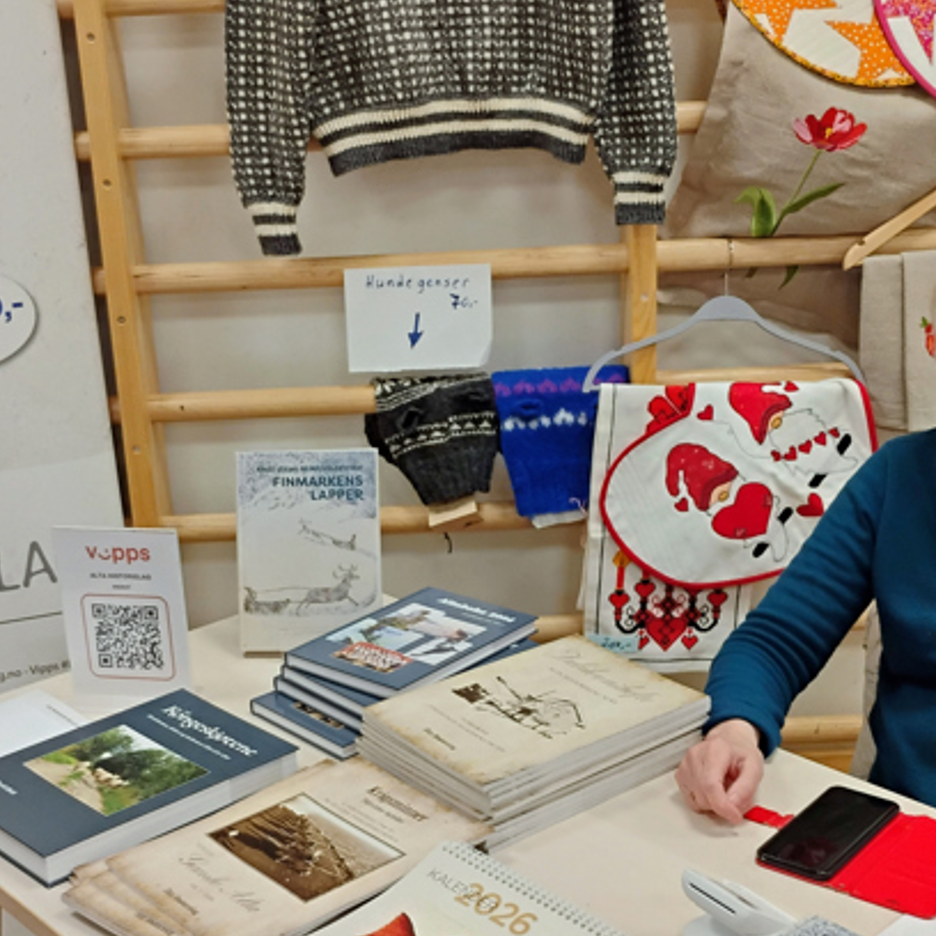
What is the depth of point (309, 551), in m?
1.918
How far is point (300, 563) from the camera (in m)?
1.918
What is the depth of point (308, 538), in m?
1.918
